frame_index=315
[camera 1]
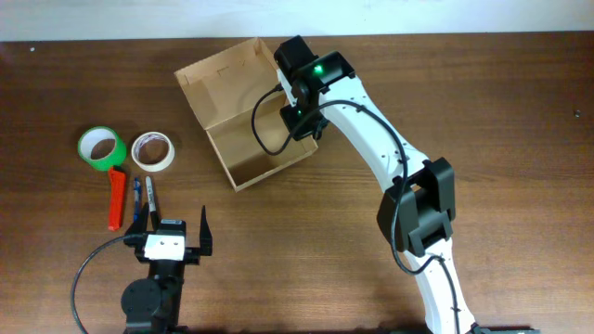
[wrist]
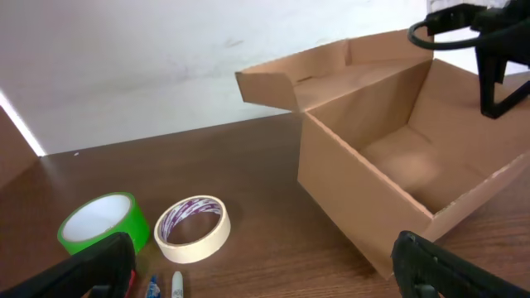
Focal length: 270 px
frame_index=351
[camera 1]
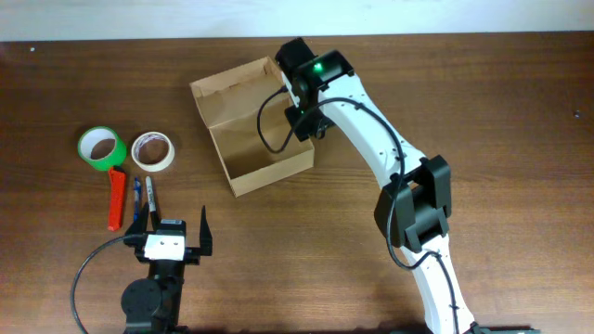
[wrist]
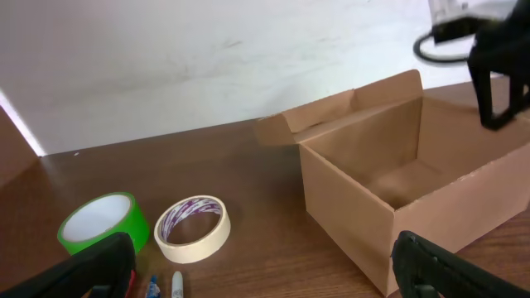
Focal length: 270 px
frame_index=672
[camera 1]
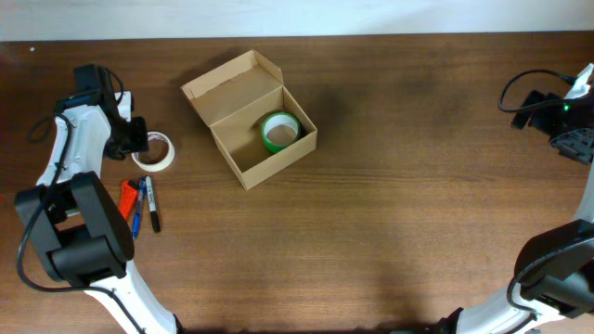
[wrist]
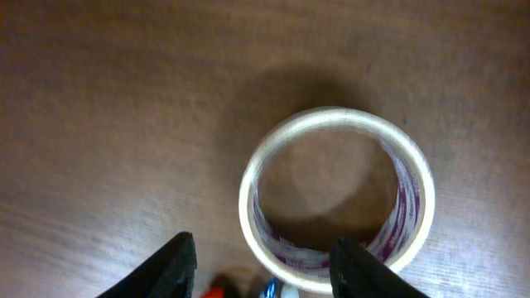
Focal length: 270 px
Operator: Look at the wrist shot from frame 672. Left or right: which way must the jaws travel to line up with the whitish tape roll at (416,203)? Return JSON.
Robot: {"result": "right"}
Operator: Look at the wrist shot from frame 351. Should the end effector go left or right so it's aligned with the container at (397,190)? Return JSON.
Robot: {"result": "right"}
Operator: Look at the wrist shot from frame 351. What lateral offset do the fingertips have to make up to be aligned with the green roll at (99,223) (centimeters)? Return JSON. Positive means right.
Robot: {"right_cm": -22.1}
